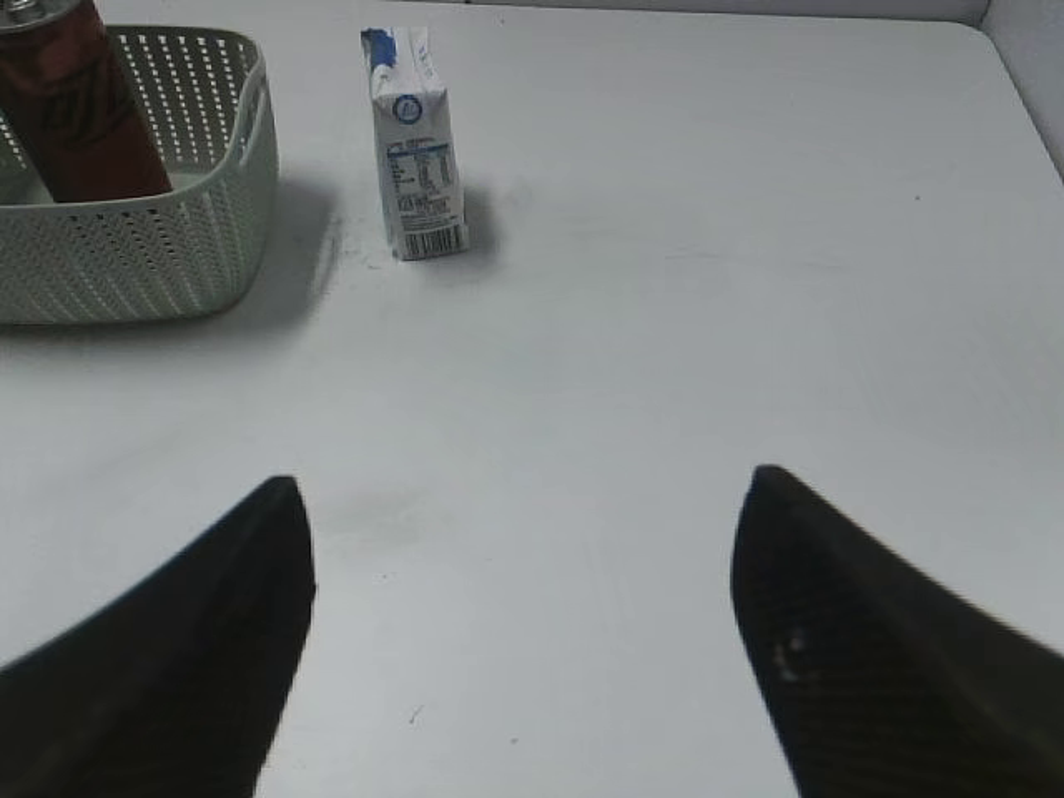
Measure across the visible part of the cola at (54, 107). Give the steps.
True size ≈ 5.5 cm
Endpoints: (11, 125), (126, 79)
Apparent size = √((126 - 11)² + (125 - 79)²) = 124 px
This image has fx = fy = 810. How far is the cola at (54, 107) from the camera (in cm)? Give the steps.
Distance from the camera = focal length × true size / apparent size = 810 × 5.5 / 124 = 35.9 cm
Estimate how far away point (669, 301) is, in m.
0.444
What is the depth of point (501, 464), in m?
0.375
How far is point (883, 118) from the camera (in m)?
0.562
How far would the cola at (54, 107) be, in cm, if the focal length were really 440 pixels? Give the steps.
Distance from the camera = focal length × true size / apparent size = 440 × 5.5 / 124 = 19.5 cm
